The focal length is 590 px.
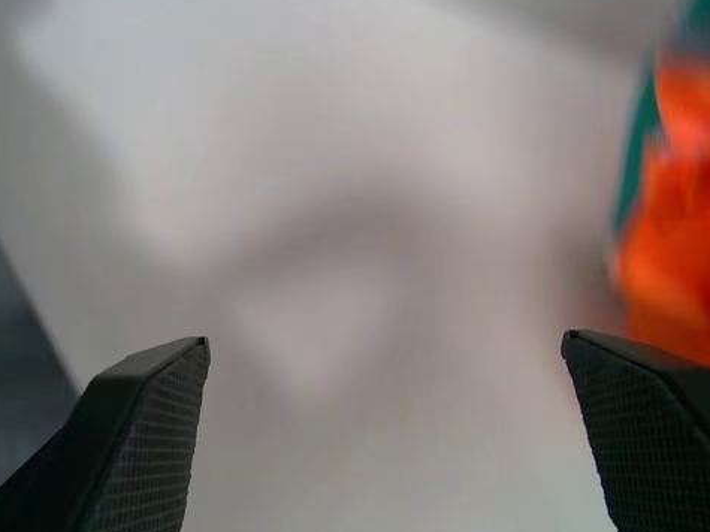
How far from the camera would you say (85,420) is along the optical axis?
0.220 feet

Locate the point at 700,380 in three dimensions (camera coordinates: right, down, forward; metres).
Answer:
(0.043, 0.014, 0.073)

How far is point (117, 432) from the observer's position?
6.5 cm

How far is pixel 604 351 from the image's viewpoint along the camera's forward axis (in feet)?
0.291

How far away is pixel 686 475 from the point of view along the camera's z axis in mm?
68

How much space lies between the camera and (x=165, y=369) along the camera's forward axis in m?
0.080

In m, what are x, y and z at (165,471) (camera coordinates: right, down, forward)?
(-0.025, 0.027, 0.077)

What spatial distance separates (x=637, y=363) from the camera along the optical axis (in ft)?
0.262

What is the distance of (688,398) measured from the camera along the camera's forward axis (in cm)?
7.0

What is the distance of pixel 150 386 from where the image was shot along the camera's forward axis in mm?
74

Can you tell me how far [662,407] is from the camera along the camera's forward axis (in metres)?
0.072
